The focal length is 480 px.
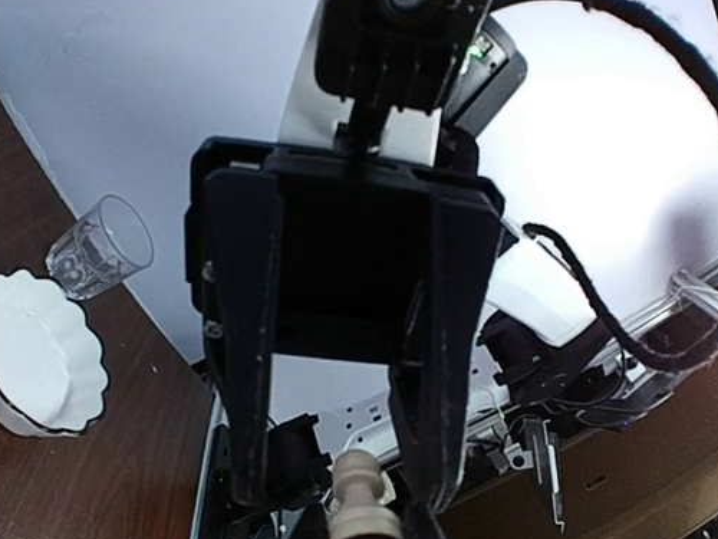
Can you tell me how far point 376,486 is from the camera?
3.62 inches

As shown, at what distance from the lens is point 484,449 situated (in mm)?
808

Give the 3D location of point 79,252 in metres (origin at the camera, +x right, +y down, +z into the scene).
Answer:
(-0.266, -0.017, 0.409)

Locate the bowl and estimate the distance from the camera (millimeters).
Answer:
(33, 354), 337 millimeters

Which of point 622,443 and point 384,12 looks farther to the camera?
point 622,443

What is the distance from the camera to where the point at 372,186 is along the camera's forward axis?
0.13 metres

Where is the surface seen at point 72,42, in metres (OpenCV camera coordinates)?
(-0.346, -0.274, 0.471)

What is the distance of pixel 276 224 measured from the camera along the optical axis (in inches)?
4.66

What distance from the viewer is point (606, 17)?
0.53 m

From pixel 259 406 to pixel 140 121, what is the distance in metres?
0.53

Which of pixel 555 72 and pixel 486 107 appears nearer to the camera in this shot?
pixel 486 107

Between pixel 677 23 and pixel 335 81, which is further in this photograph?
pixel 677 23

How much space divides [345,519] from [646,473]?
114.92 inches

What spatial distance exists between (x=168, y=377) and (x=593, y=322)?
469 millimetres

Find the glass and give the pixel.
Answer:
(102, 243)

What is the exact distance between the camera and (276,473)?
463mm

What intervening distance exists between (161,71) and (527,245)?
1.486 ft

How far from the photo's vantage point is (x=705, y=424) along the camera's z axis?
2.23 m

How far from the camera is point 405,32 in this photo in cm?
10.7
